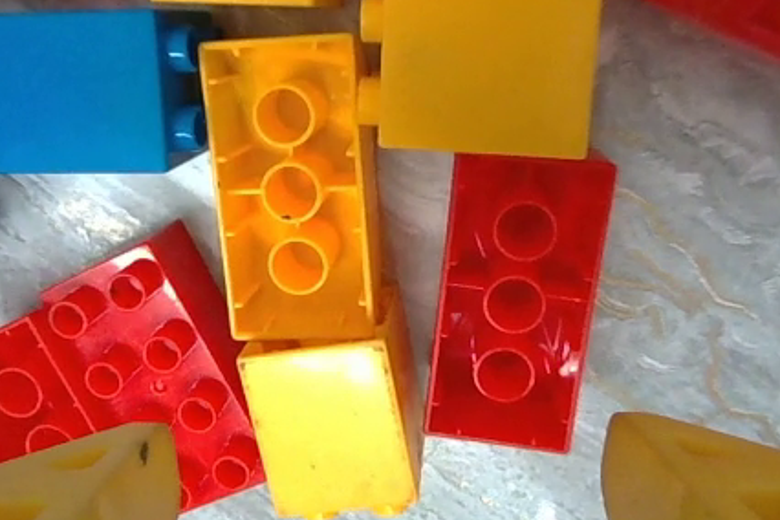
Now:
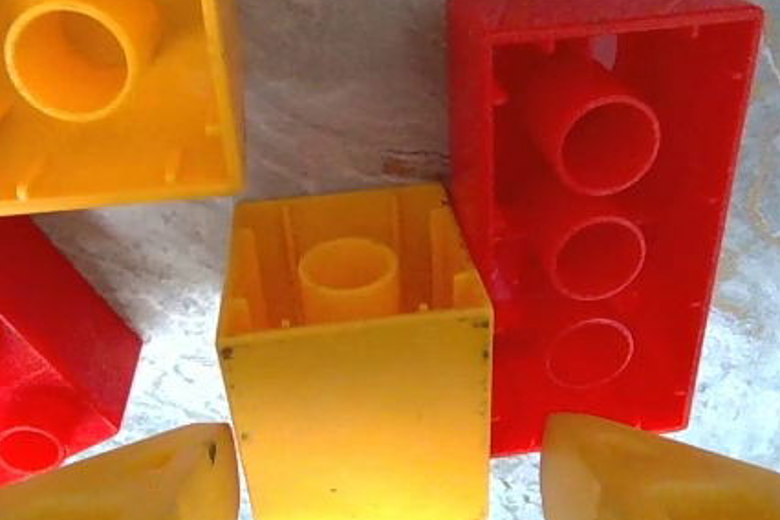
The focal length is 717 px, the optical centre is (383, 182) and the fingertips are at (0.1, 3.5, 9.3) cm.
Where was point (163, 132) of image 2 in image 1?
[337, 303]
